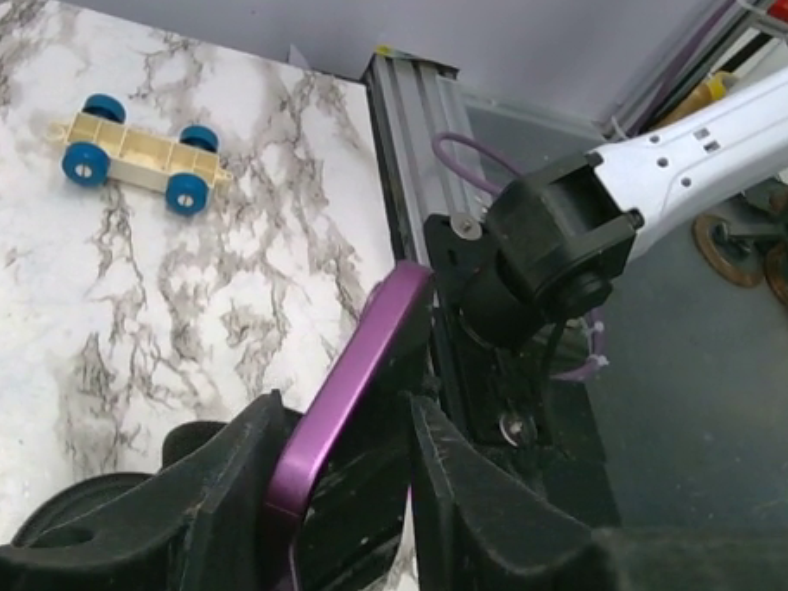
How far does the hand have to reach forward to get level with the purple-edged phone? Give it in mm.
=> 22
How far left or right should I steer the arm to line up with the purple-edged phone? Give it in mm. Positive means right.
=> 12
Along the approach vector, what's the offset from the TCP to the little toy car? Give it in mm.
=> 288
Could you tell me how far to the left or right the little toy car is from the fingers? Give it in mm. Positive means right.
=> -122
